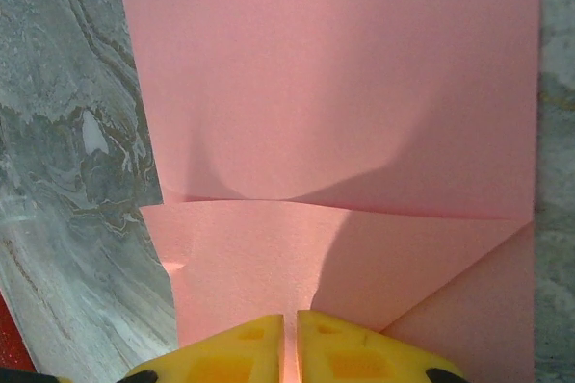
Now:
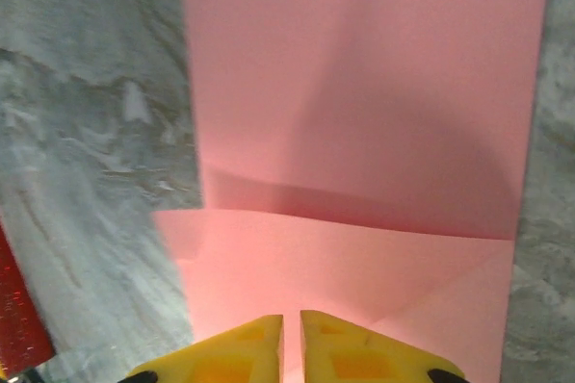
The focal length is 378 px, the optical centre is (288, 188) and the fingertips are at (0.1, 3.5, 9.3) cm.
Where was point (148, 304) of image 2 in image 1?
[132, 350]
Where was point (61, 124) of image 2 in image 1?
[31, 167]
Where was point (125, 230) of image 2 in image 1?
[101, 271]
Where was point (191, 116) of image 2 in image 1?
[143, 138]
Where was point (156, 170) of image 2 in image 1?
[120, 203]
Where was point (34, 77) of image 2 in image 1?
[3, 122]
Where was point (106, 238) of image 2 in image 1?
[85, 281]
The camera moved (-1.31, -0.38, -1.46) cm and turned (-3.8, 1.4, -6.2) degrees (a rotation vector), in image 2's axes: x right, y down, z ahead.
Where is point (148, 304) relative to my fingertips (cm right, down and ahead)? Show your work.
Same point in image 1: (132, 350)
Lens distortion: small
Corrected for the turn = (132, 350) rotated by (3.8, -1.4, 6.2) degrees = (110, 305)
Disparity in x = 110 − 148 = -38 px
Pixels from centre = 110 − 288 = -178 px
Depth = (focal length × move right − pixels from centre × move ahead) ÷ disparity = (378 × (-1.31) − (-178) × (-1.46)) ÷ (-38) = (-495.18 − 259.88) ÷ (-38) = -755.06 ÷ (-38) = 19.9 cm
Right of the camera = (x − centre x) × depth ÷ focal length = (148 − 288) × 19.9 ÷ 378 = -7.4 cm
Down from the camera = (y − centre y) × depth ÷ focal length = (304 − 188) × 19.9 ÷ 378 = 6.1 cm
From the fingertips = (right, down, depth) − fingertips = (-7.4, 6.1, 19.9) − (0.1, 3.5, 9.3) = (-7.5, 2.6, 10.6) cm
Would the fingertips close on that exact spot? no
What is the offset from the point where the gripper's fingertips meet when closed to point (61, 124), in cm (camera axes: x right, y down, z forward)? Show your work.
Same point in image 1: (31, 167)
Lens distortion: small
Corrected for the turn = (31, 167) rotated by (3.8, -1.4, 6.2) degrees = (20, 112)
Disparity in x = 20 − 61 = -41 px
Pixels from centre = 20 − 288 = -268 px
Depth = (focal length × move right − pixels from centre × move ahead) ÷ disparity = (378 × (-1.31) − (-268) × (-1.46)) ÷ (-41) = (-495.18 − 391.28) ÷ (-41) = -886.46 ÷ (-41) = 21.6 cm
Right of the camera ≈ -13.2 cm
Down from the camera ≈ -3.7 cm
From the fingertips = (right, down, depth) − fingertips = (-13.2, -3.7, 21.6) − (0.1, 3.5, 9.3) = (-13.3, -7.2, 12.3) cm
Would the fingertips close on that exact spot? no
